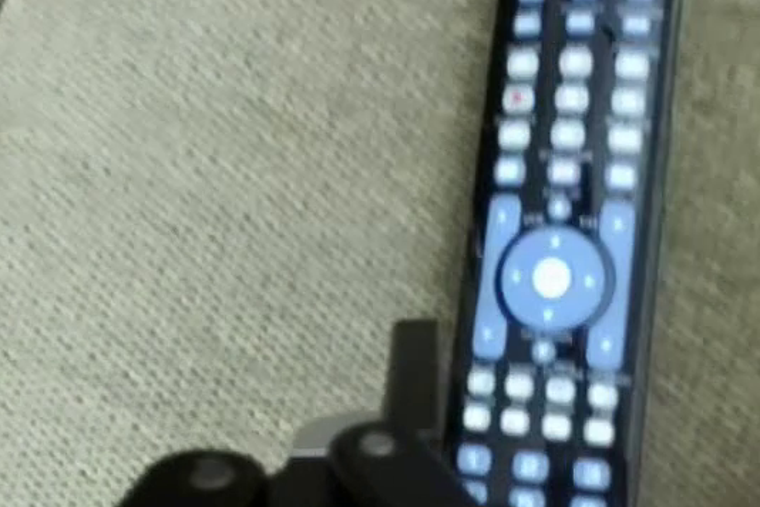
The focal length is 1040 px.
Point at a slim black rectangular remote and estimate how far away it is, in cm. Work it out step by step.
Position in the image: (565, 258)
Endpoints: (469, 244), (655, 264)
Apparent size = √((655 - 469)² + (264 - 244)²) = 187 px
Actual size ≈ 4.7 cm
Distance from the camera = focal length × actual size / apparent size = 1040 × 4.7 / 187 = 26.1 cm
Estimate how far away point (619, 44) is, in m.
0.270
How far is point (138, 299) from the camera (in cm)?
29.0
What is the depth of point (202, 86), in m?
0.302
